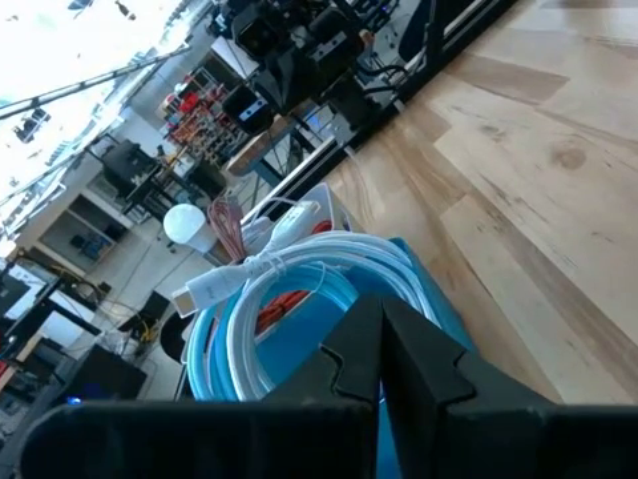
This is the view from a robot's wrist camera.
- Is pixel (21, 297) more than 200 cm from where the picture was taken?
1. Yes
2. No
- 1
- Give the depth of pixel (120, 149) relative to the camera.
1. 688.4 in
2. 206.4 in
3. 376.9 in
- 2
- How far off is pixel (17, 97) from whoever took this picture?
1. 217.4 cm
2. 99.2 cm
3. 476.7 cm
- 3
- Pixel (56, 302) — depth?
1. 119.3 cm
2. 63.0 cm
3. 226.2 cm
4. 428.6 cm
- 4
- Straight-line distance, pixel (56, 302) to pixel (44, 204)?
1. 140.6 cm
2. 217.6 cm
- 1
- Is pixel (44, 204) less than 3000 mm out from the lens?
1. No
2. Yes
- 1
